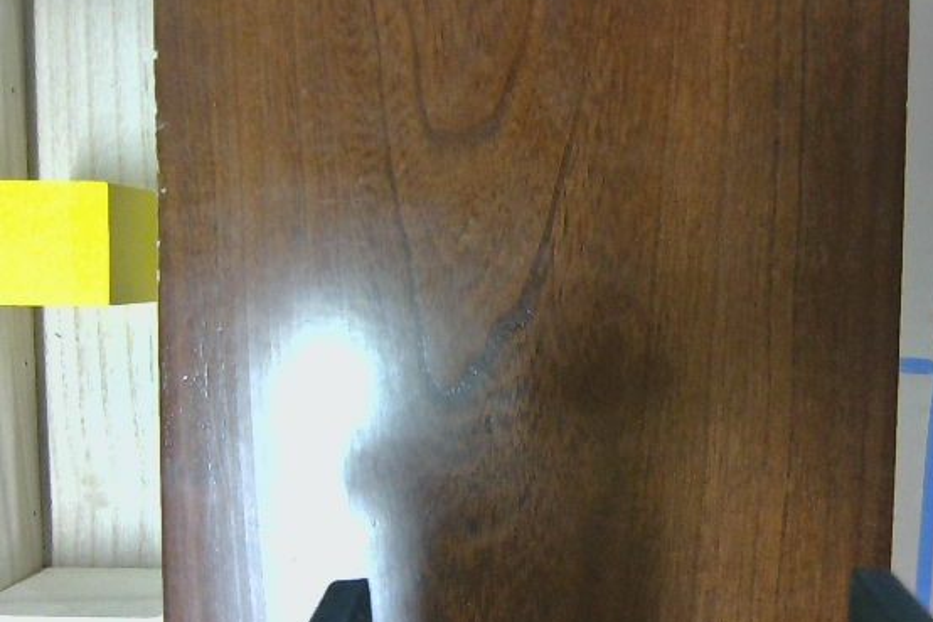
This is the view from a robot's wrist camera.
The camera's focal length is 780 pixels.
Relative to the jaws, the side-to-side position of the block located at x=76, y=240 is 7.8 inches to the left.
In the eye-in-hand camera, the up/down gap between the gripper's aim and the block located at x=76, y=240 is 2.7 inches up.
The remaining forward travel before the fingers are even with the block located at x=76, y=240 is 6.2 inches.
